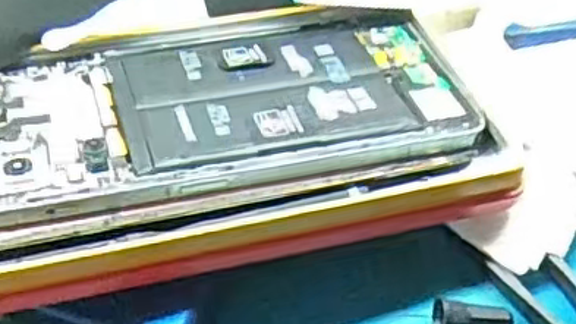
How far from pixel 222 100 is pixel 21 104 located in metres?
0.064

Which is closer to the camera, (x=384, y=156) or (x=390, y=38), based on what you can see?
(x=384, y=156)

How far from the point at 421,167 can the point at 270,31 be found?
0.077 meters

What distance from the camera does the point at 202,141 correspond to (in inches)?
9.61

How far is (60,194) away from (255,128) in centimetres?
6.1

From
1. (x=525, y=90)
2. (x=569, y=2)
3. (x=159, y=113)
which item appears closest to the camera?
(x=159, y=113)

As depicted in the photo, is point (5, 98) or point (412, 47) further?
point (412, 47)

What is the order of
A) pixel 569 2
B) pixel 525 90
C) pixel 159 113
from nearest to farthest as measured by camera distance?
pixel 159 113 → pixel 525 90 → pixel 569 2

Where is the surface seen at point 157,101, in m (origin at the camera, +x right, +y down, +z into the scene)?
(-0.041, -0.019, 0.260)

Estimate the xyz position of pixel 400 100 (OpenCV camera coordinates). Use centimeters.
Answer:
(3.6, -1.9, 26.6)

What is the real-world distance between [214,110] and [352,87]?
0.046m

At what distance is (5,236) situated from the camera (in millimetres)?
219

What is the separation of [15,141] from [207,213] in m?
0.064

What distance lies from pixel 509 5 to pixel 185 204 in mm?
152

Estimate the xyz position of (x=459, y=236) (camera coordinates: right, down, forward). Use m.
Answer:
(0.051, 0.023, 0.251)

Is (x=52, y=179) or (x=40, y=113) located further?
(x=40, y=113)

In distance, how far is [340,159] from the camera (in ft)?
0.812

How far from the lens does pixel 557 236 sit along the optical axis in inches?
9.88

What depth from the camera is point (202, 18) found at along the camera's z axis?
28.8cm

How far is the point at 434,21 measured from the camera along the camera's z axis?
0.299 metres

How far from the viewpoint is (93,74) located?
272 millimetres

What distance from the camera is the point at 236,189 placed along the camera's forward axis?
0.775 feet

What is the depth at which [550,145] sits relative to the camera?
27.4 centimetres
